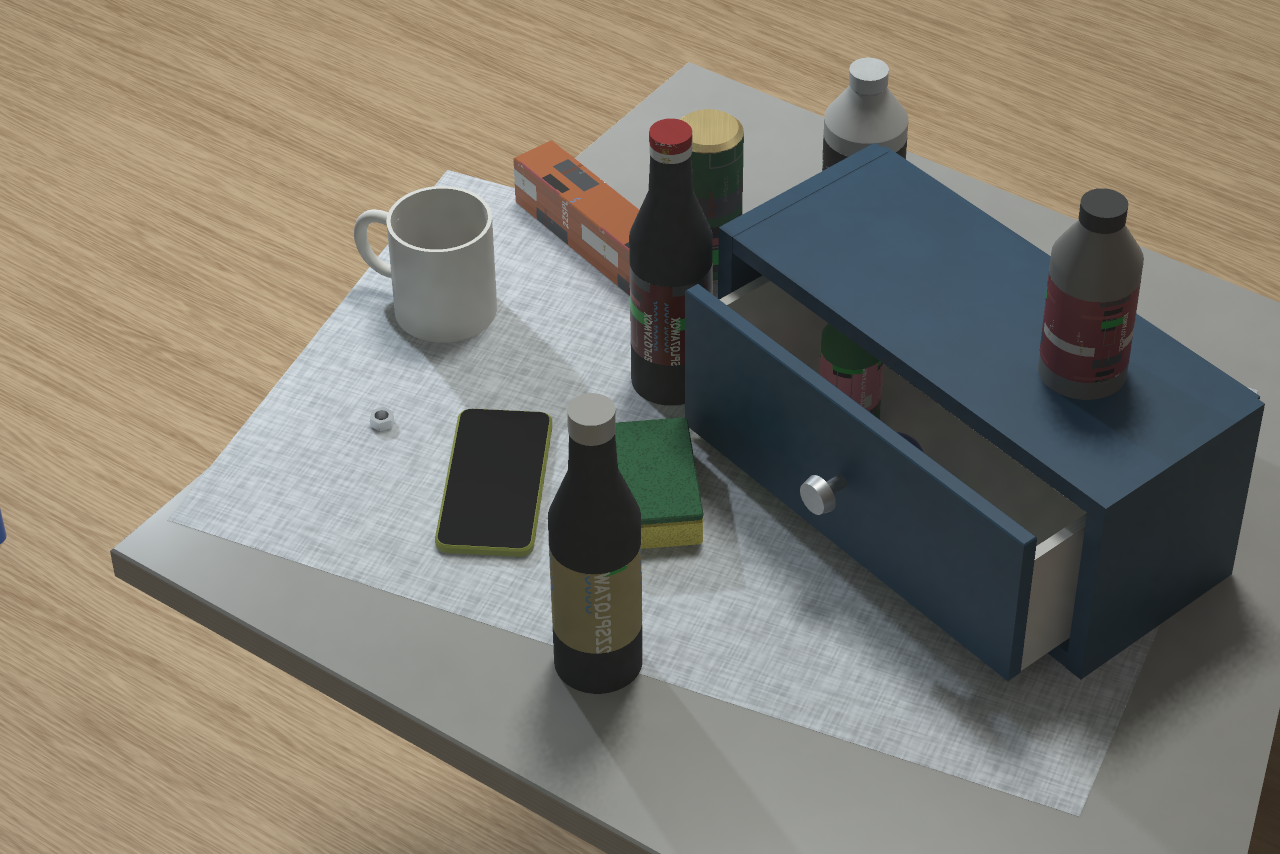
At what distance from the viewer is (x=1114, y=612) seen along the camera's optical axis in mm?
1859

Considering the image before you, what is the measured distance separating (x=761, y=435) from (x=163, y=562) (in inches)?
16.89

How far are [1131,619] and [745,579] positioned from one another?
0.267 metres

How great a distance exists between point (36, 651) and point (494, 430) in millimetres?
938

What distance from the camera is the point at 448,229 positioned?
215.9cm

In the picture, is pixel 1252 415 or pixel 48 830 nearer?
pixel 1252 415

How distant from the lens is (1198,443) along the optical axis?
181.3 cm

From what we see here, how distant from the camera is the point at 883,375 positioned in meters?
2.079

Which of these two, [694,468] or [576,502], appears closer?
[576,502]

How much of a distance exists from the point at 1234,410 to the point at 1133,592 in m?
0.138

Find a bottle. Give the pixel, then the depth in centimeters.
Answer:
(1091,301), 178.8 centimeters

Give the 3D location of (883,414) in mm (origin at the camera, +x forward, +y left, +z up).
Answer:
(2048, -178, 9)

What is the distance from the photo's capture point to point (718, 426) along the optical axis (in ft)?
6.582

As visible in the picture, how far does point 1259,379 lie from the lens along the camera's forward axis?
6.884 ft

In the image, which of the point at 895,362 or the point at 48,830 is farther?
the point at 48,830

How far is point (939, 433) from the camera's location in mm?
2033

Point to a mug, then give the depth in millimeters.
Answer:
(437, 262), 2083 millimeters

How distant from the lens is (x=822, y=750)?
1837 mm

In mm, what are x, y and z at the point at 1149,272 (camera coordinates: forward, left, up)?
(2190, -398, 121)
